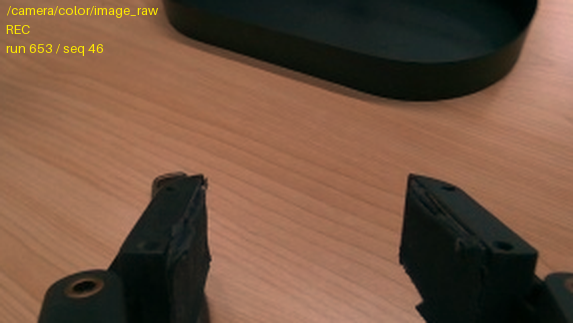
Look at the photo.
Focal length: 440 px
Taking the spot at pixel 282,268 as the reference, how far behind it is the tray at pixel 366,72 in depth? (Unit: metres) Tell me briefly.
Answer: About 0.069 metres further away.
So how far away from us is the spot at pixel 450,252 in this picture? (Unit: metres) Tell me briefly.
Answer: Estimated at 0.080 metres.
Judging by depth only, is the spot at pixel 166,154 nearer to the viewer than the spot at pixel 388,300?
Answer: No.
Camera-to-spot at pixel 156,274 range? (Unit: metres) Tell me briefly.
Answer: Depth: 0.069 metres.
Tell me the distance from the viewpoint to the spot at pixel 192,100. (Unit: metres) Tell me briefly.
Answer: Roughly 0.300 metres.
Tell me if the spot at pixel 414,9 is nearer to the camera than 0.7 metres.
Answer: Yes.
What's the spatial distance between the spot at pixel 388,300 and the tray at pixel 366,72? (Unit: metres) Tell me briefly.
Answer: About 0.145 metres, straight-line.
